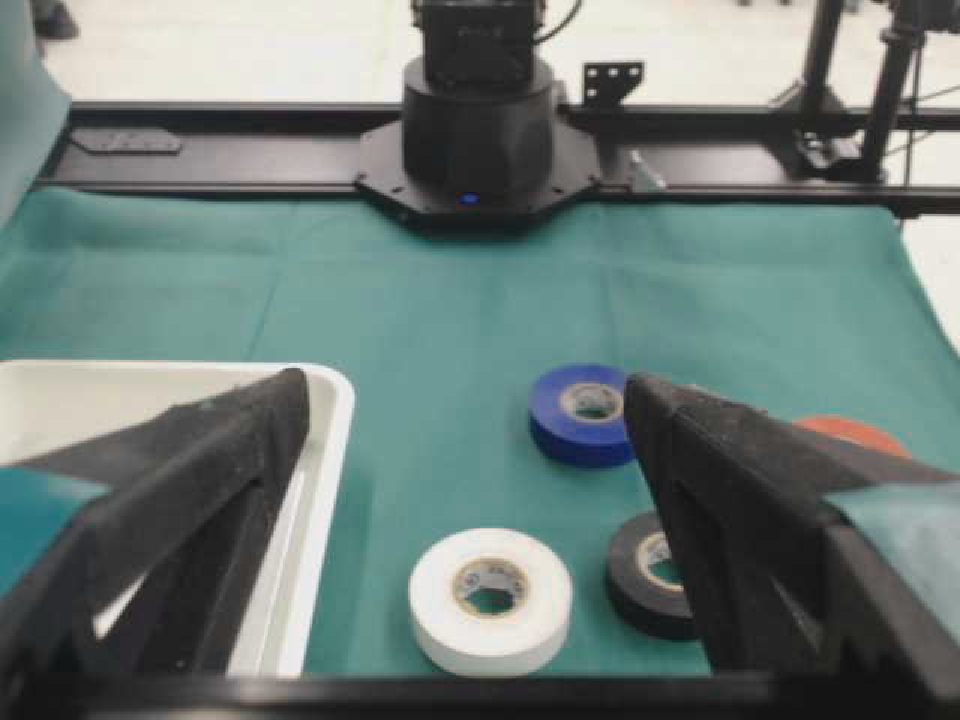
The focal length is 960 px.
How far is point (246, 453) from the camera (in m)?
0.135
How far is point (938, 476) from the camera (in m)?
0.105
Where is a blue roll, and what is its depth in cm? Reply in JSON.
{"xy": [578, 428], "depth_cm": 54.2}
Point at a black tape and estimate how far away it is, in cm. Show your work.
Position in the image: (651, 603)
Edges: (622, 527), (662, 638)
Span in the image = √((662 − 622)² + (638 − 527)²) = 118 px
Actual span ≈ 5.9 cm
Depth = focal length × actual span ÷ span in the image = 960 × 5.9 ÷ 118 = 48.0 cm
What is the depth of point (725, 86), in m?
2.635
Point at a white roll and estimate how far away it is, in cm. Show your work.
Position in the image: (507, 641)
Edges: (410, 603), (570, 603)
Span in the image = 570 − 410 = 160 px
Actual span ≈ 7.4 cm
Depth = focal length × actual span ÷ span in the image = 960 × 7.4 ÷ 160 = 44.4 cm
